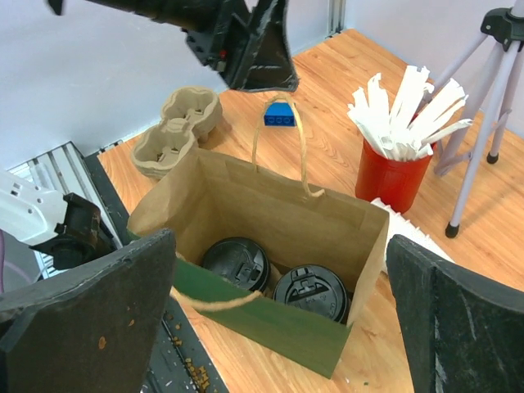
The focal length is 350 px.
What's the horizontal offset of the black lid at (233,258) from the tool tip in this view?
7.1 centimeters left
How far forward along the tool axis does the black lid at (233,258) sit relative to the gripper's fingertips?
about 14.0 centimeters
